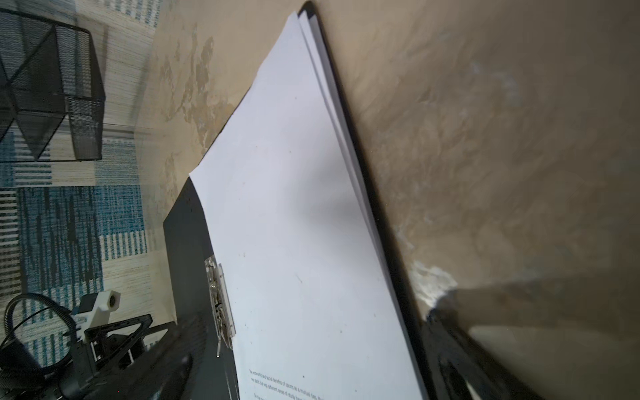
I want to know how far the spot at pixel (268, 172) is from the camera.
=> The spot at pixel (268, 172) appears at a camera distance of 17.4 cm.
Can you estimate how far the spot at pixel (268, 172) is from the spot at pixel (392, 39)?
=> The distance of the spot at pixel (392, 39) from the spot at pixel (268, 172) is about 11.3 cm.
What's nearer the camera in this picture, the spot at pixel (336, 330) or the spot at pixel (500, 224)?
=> Looking at the spot at pixel (336, 330) and the spot at pixel (500, 224), what sits nearer the lens is the spot at pixel (500, 224).
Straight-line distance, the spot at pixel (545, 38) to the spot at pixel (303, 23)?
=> The segment joining the spot at pixel (545, 38) and the spot at pixel (303, 23) has a length of 11.9 cm.
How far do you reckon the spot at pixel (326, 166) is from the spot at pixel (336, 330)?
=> Going straight from the spot at pixel (326, 166) to the spot at pixel (336, 330) covers 9.2 cm.
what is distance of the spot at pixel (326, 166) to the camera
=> The camera is separated from the spot at pixel (326, 166) by 13.3 cm.
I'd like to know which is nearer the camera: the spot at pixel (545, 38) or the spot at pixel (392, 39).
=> From the camera's viewpoint, the closer of the spot at pixel (545, 38) and the spot at pixel (392, 39) is the spot at pixel (545, 38).
